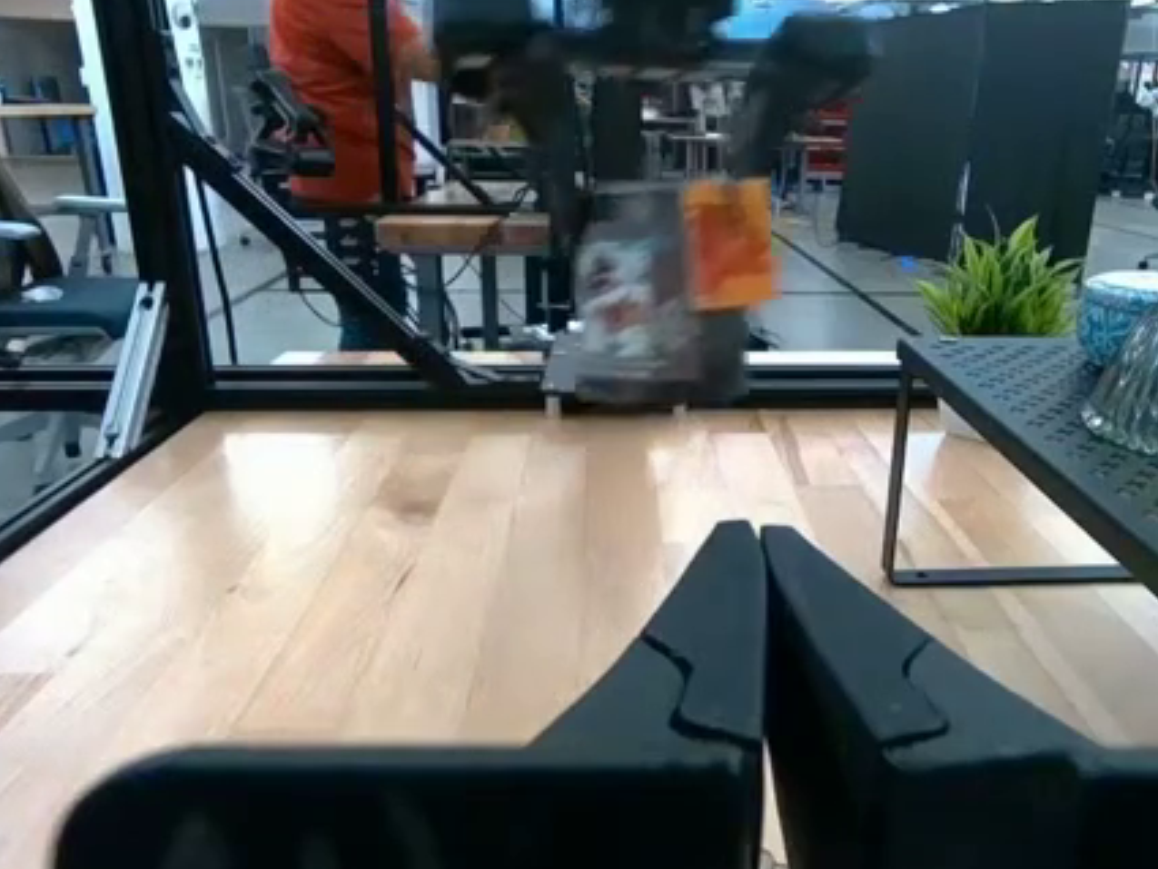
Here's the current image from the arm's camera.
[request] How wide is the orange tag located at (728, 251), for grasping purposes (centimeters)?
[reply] Around 3.3cm across.
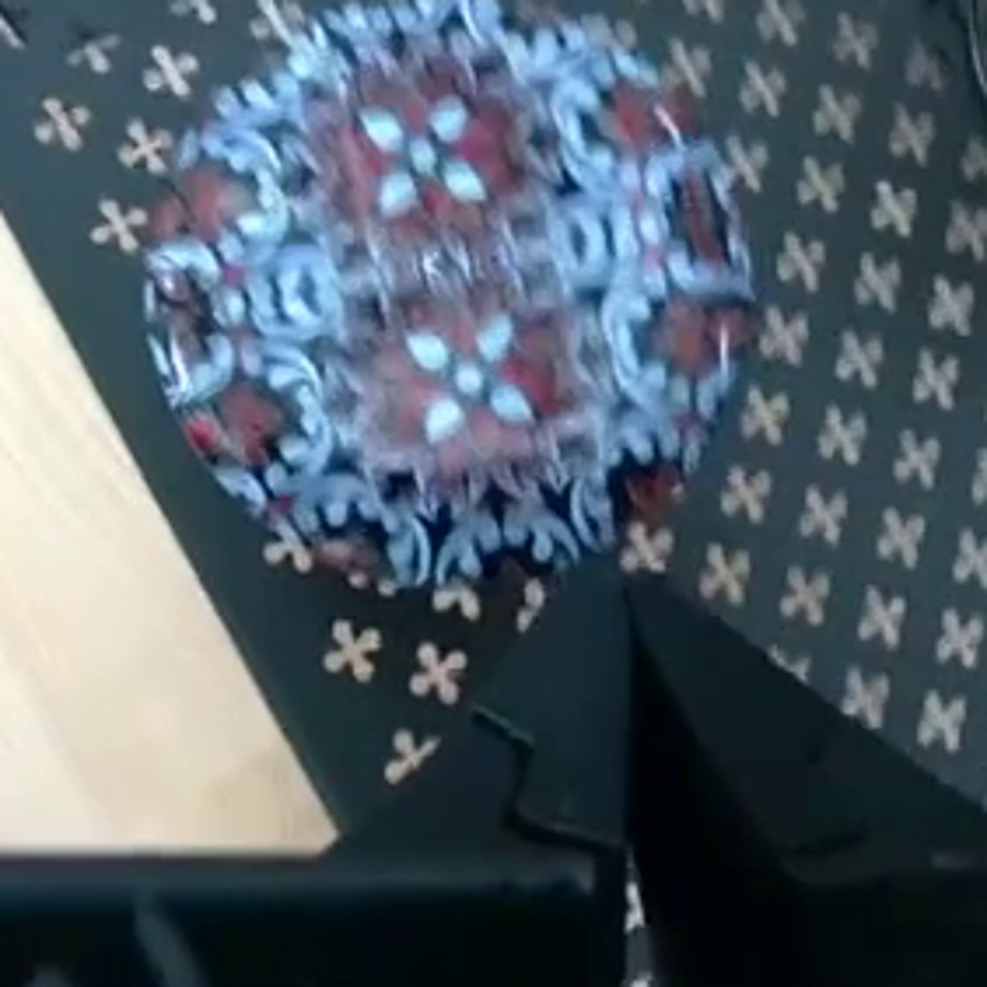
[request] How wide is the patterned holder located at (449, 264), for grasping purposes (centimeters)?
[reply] Around 5.9cm across.
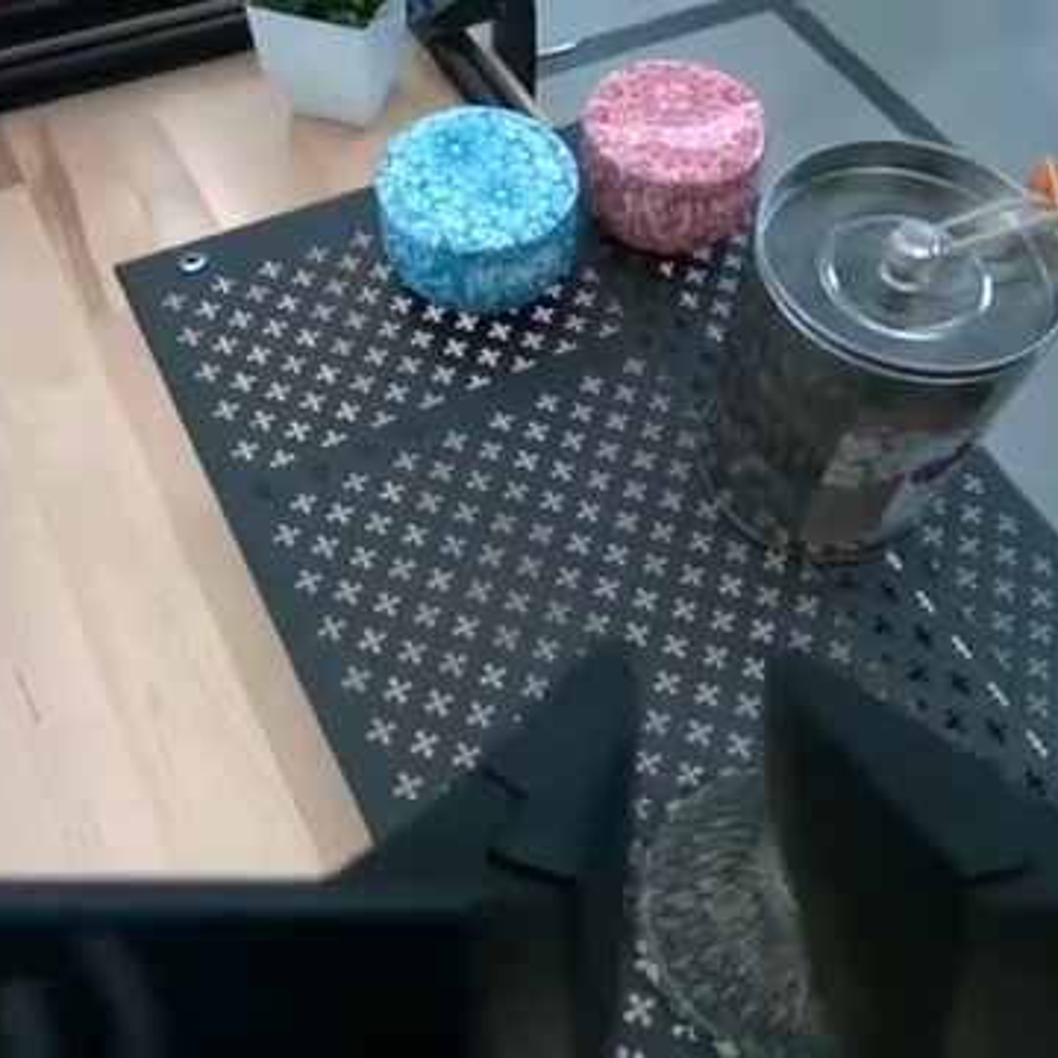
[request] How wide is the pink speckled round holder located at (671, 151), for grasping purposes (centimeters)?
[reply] Around 5.8cm across.
